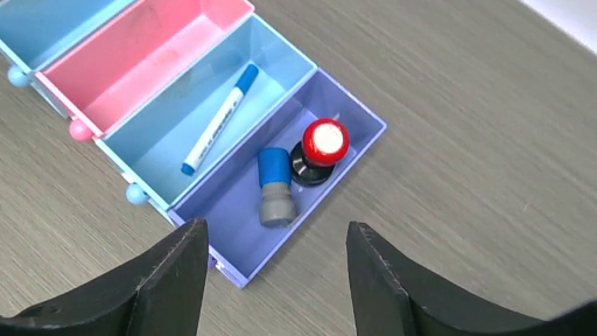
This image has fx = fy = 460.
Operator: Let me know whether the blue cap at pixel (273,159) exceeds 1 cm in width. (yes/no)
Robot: yes
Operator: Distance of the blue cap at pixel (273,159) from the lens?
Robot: 38.4 cm
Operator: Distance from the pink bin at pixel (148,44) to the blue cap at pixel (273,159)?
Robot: 16.4 cm
